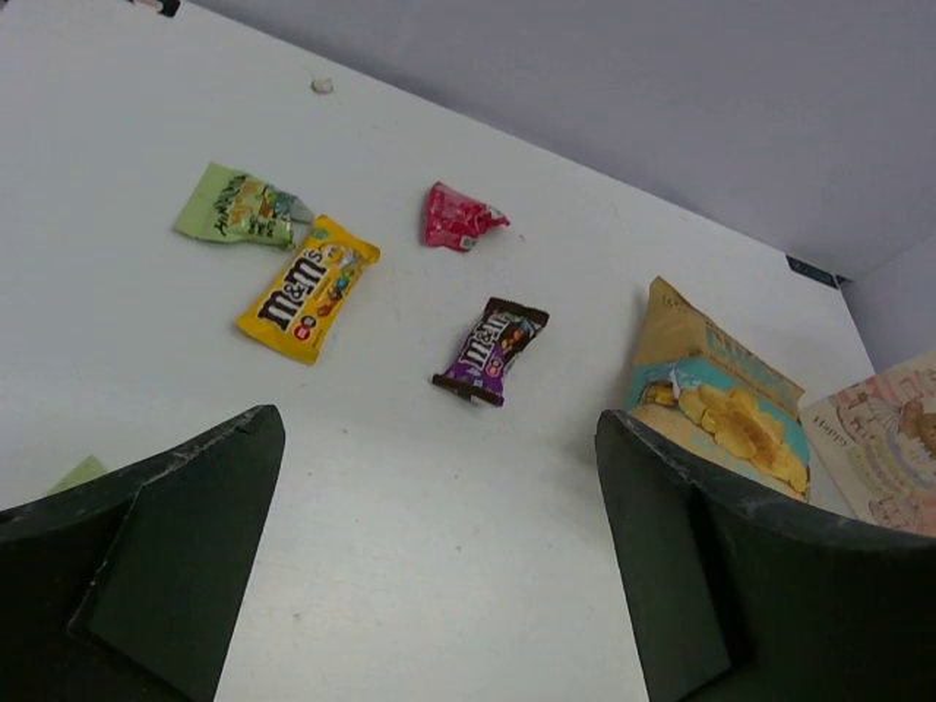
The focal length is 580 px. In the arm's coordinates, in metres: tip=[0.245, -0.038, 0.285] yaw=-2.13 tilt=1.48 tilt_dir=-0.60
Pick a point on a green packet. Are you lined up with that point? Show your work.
Green packet: pixel (234, 208)
Where the gripper would land if it went straight down: (257, 602)
Offset right in the picture ≈ -0.081 m
Offset up in the picture ≈ 0.292 m
Picture right, in the arm's axes = (cos(yaw), sin(yaw)) = (cos(-2.13), sin(-2.13)) = (-0.531, -0.848)
Picture up, in the arm's axes = (-sin(yaw), cos(yaw)) = (0.848, -0.531)
Move = offset right * picture right + offset up * picture up = -0.081 * (-0.531, -0.848) + 0.292 * (0.848, -0.531) = (0.291, -0.086) m
Target = tip + move = (0.245, -0.038) + (0.291, -0.086) = (0.536, -0.124) m
Length of the move = sqrt(0.291^2 + (-0.086)^2) = 0.303 m
Lined up (within 0.02 m)? 0.303 >= 0.02, so no
